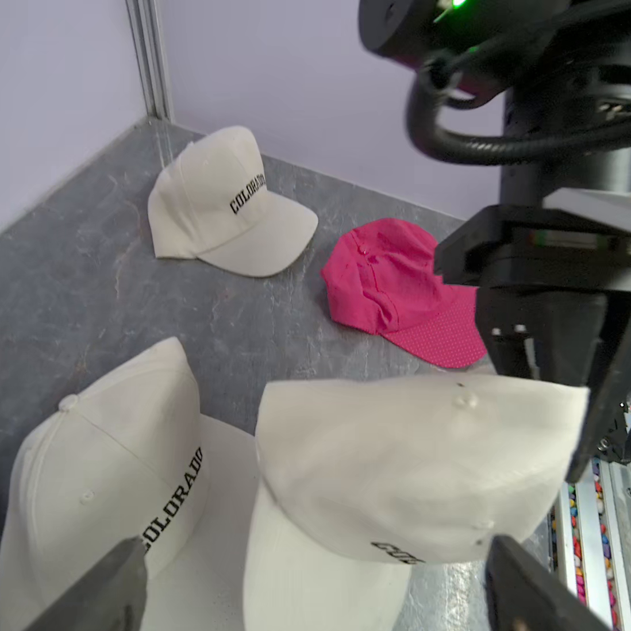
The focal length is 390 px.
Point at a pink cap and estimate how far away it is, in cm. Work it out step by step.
Location: (390, 297)
Opposite edges: (390, 341), (435, 240)
Span in pixels = sqrt((435 - 390)**2 + (341 - 240)**2) = 111 px
Actual span ~ 15.1 cm
Depth = focal length * actual span / span in pixels = 390 * 15.1 / 111 = 53.1 cm
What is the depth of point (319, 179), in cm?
66.3
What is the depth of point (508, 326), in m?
0.155
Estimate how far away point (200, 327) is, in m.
0.456
